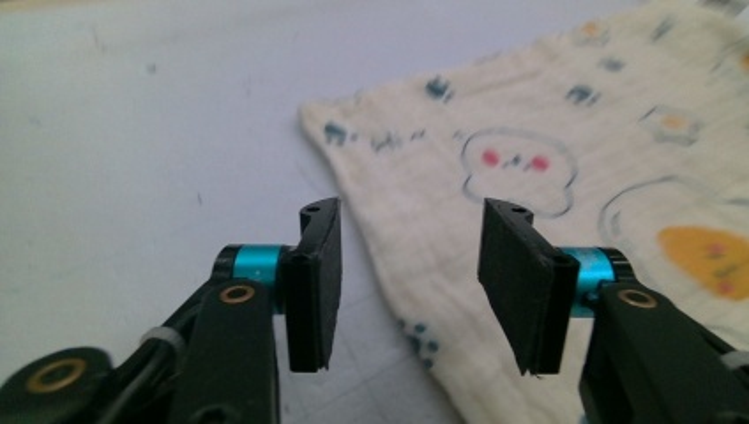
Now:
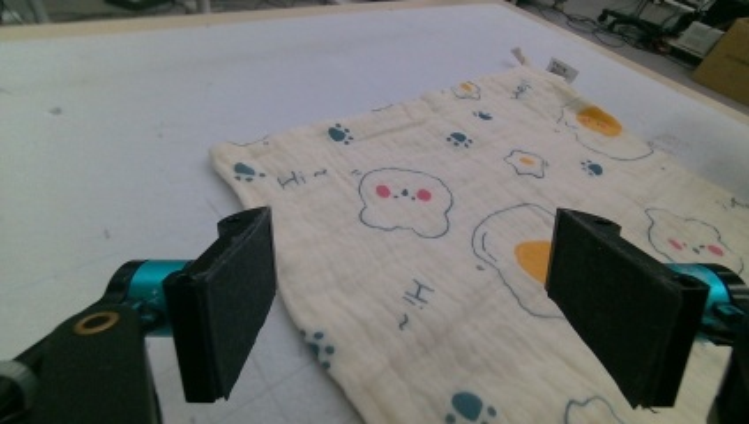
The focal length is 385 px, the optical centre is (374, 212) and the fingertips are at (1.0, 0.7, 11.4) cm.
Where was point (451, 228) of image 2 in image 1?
[573, 206]
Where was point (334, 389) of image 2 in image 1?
[437, 391]
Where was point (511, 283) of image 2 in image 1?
[653, 278]
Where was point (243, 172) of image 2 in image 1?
[335, 132]
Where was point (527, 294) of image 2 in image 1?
[678, 293]
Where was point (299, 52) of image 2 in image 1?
out of view
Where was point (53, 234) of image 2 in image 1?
[152, 197]
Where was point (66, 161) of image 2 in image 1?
[161, 121]
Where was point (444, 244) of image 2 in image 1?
[565, 225]
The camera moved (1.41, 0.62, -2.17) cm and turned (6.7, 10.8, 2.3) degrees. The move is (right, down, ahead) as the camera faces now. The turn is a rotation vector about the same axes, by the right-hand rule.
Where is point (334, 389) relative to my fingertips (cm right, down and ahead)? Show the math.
In image 1: (437, 391)
Lens distortion: small
Corrected for the turn = (437, 391) rotated by (-6.7, -10.8, -2.3) degrees = (374, 445)
Shift in y = 445 - 389 = 56 px
Pixels from centre = 445 - 212 = 233 px
Depth = (focal length * move down - pixels from centre * move ahead) / shift = (385 * 0.62 - 233 * (-2.17)) / 56 = (238.7 - (-505.61)) / 56 = 744.31 / 56 = 13.3 cm
Right of the camera = (x - centre x) * depth / focal length = (334 - 374) * 13.3 / 385 = -1.4 cm
Down from the camera = (y - centre y) * depth / focal length = (389 - 212) * 13.3 / 385 = 6.1 cm
Offset = (right, down, depth) - fingertips = (-1.4, 6.1, 13.3) - (1.0, 0.7, 11.4) = (-2.4, 5.4, 1.9) cm
Is that point where the fingertips would close? no
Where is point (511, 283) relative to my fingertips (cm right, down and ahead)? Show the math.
In image 1: (653, 278)
Lens distortion: small
Corrected for the turn = (653, 278) rotated by (-6.7, -10.8, -2.3) degrees = (563, 307)
Shift in x = 563 - 511 = 52 px
Pixels from centre = 563 - 374 = 189 px
Depth = (focal length * move right - pixels from centre * move ahead) / shift = (385 * 1.41 - 189 * (-2.17)) / 52 = (542.85 - (-410.13)) / 52 = 952.98 / 52 = 18.3 cm
Right of the camera = (x - centre x) * depth / focal length = (511 - 374) * 18.3 / 385 = 6.5 cm
Down from the camera = (y - centre y) * depth / focal length = (283 - 212) * 18.3 / 385 = 3.4 cm
Offset = (right, down, depth) - fingertips = (6.5, 3.4, 18.3) - (1.0, 0.7, 11.4) = (5.5, 2.7, 6.9) cm
Is that point where the fingertips would close? no
